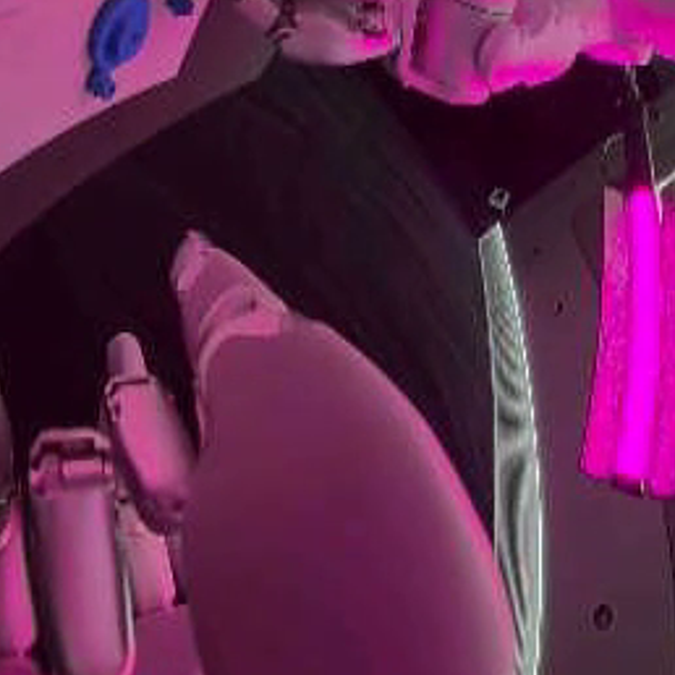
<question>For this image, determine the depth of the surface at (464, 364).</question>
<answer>1.75 m</answer>
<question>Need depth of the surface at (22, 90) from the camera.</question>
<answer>0.15 m</answer>
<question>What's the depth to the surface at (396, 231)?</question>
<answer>1.66 m</answer>
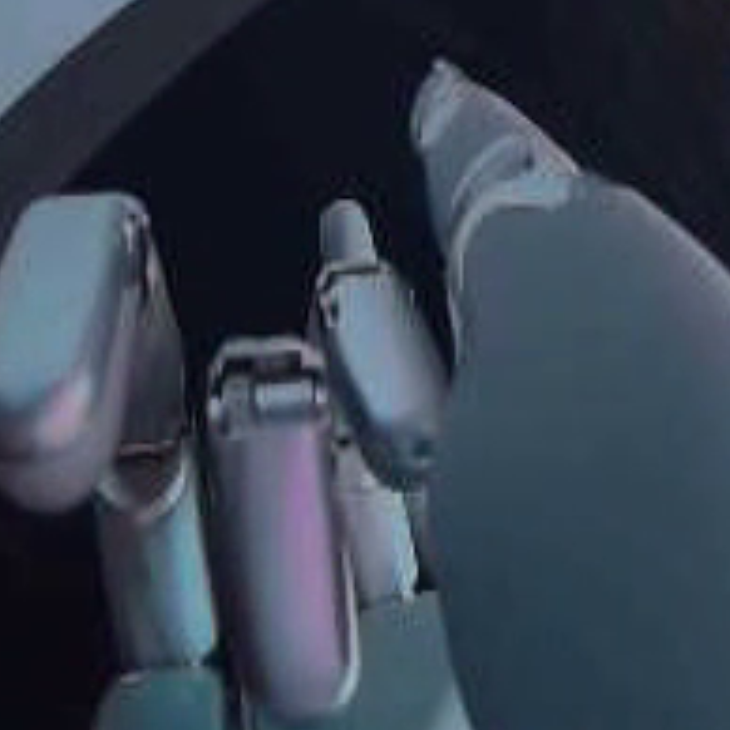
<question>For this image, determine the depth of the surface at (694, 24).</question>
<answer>1.07 m</answer>
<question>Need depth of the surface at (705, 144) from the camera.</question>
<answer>0.98 m</answer>
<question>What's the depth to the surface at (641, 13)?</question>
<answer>0.99 m</answer>
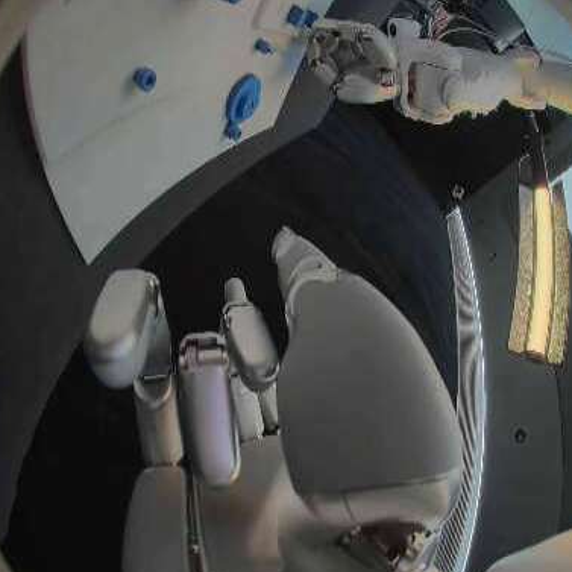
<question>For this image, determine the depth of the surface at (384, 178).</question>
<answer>1.50 m</answer>
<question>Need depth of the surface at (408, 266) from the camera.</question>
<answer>1.24 m</answer>
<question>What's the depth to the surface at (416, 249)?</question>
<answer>1.38 m</answer>
